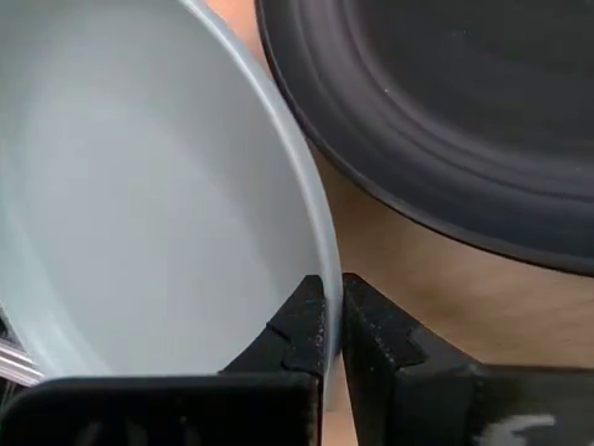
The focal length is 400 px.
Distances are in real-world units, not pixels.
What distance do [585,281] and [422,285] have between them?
0.04m

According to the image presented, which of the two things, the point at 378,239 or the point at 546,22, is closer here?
the point at 546,22

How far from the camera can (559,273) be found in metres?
0.09

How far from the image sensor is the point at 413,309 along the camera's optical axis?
0.364 feet

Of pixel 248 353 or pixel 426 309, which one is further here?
pixel 426 309

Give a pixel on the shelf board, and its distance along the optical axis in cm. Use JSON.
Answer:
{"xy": [447, 304], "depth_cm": 10.5}

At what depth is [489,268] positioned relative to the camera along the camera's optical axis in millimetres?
99

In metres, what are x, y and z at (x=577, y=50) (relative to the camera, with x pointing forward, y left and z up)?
(0.090, -0.063, 0.039)

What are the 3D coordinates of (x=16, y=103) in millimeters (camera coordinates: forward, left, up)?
(152, 108, 46)

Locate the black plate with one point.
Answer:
(484,113)

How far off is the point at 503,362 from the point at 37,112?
176 mm

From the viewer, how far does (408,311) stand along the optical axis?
0.11 m

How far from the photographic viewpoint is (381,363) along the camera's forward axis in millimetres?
65

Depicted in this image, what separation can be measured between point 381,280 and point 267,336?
2.20 inches

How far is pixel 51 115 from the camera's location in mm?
151

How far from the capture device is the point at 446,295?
0.10m

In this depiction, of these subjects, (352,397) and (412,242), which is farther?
(412,242)

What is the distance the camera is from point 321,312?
81mm
